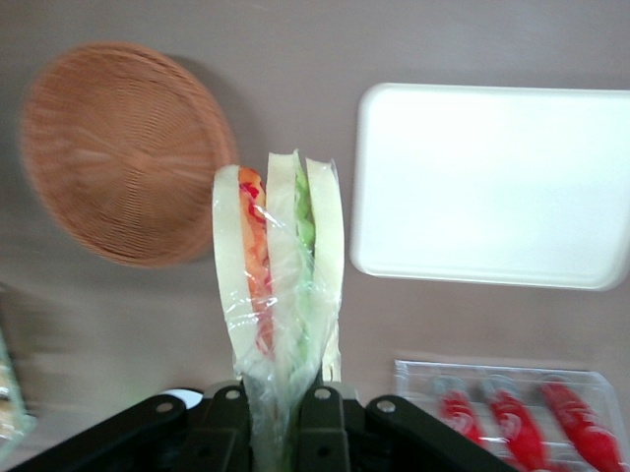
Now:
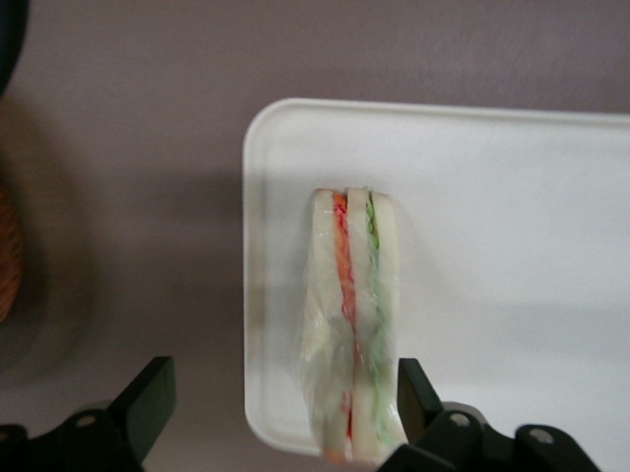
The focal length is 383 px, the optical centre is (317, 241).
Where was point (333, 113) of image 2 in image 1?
[401, 86]
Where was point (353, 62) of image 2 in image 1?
[412, 61]
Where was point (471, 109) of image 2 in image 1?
[468, 83]
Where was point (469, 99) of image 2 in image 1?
[467, 78]
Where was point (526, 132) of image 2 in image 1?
[494, 93]
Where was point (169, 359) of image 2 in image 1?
on the gripper
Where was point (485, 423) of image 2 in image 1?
on the gripper
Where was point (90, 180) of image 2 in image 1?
[266, 126]
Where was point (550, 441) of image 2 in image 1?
on the gripper
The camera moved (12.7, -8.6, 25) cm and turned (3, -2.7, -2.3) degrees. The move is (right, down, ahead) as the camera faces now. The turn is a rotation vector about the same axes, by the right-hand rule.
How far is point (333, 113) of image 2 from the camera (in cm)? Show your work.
Match in image 1: (401, 86)
Lens distortion: small
With the camera's turn undone = (401, 86) rotated by (-3, 2.7, 2.3) degrees = (424, 111)
Shift in x = 424 - 333 = 91 px
Pixels from centre = 424 - 317 = 107 px
Depth = (focal length × move right - pixels from centre × move ahead) / shift = (383 × 12.7 - 107 × 25) / 91 = (4864.1 - 2675) / 91 = 2189.1 / 91 = 24.1 cm
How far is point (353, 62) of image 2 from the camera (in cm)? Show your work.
Match in image 1: (412, 61)
Lens distortion: small
With the camera's turn undone = (412, 61) rotated by (-3, 2.7, 2.3) degrees = (436, 87)
Shift in x = 436 - 353 = 83 px
Pixels from centre = 436 - 317 = 119 px
Depth = (focal length × move right - pixels from centre × move ahead) / shift = (383 × 12.7 - 119 × 25) / 83 = (4864.1 - 2975) / 83 = 1889.1 / 83 = 22.8 cm
